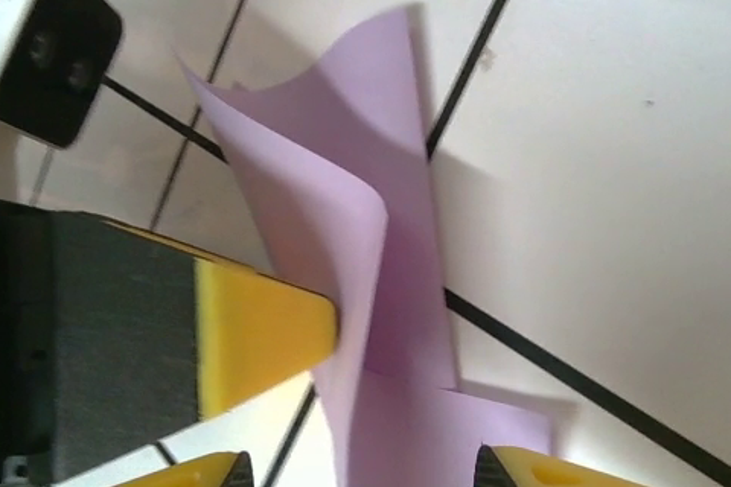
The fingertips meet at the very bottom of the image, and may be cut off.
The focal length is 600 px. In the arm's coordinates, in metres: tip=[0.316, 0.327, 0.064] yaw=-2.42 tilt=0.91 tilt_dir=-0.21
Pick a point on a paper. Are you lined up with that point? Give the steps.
Paper: pixel (352, 238)
Going straight down, the gripper lands at: (508, 451)
Offset right in the image ≈ -0.038 m
Offset up in the image ≈ 0.055 m
Image right, in the arm's axes = (cos(yaw), sin(yaw)) = (cos(-2.42), sin(-2.42)) = (-0.751, -0.661)
Image up, in the arm's axes = (-sin(yaw), cos(yaw)) = (0.661, -0.751)
Move = offset right × image right + offset up × image up = -0.038 × (-0.751, -0.661) + 0.055 × (0.661, -0.751) = (0.065, -0.016) m
Goal = tip + move = (0.316, 0.327) + (0.065, -0.016) = (0.381, 0.311) m
Length of the move = √(0.065² + (-0.016)²) = 0.067 m
Lined up (within 0.02 m)? 0.067 ≥ 0.02, so no
